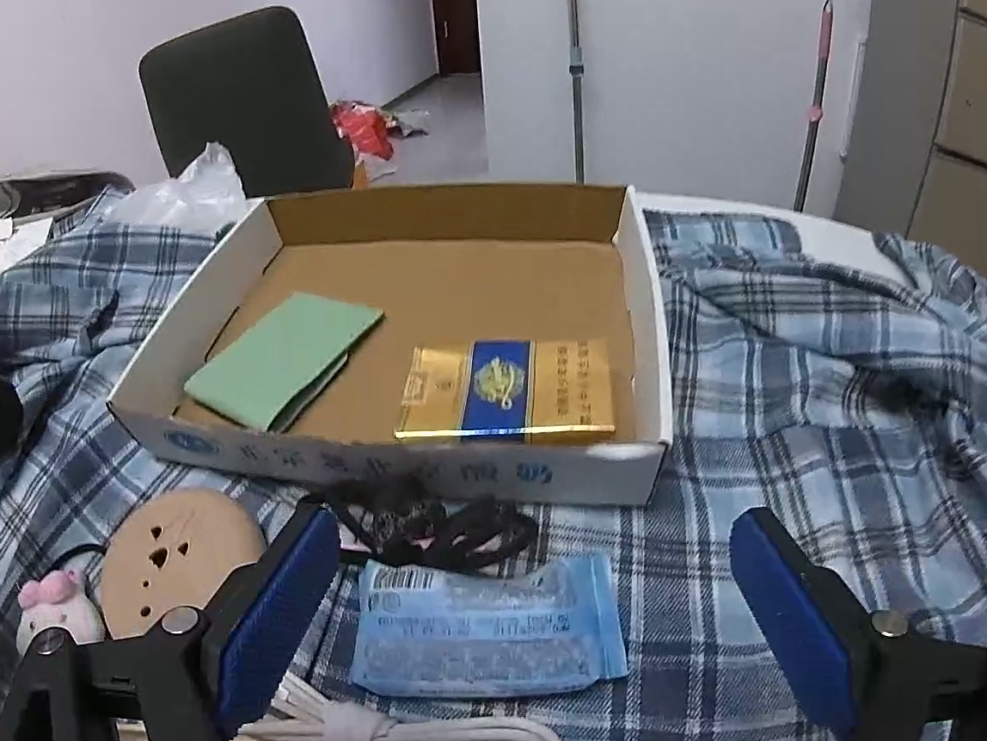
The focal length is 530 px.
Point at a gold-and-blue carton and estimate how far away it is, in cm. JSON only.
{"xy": [487, 390], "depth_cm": 21.4}
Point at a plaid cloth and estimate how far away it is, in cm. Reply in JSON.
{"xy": [849, 401], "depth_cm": 22.4}
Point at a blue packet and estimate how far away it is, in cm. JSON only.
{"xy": [438, 634], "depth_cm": 13.4}
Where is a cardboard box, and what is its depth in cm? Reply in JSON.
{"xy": [457, 265], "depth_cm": 30.7}
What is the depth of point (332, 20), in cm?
228.3
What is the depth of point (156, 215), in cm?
32.3
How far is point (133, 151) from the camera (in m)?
1.361
